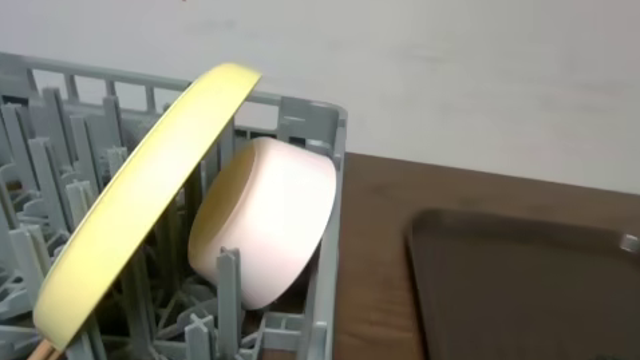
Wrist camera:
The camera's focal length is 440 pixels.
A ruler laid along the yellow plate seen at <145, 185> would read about 15.3 centimetres.
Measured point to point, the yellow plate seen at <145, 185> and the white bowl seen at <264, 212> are 8.9 centimetres apart.
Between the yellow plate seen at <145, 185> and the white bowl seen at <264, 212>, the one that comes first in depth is the yellow plate.
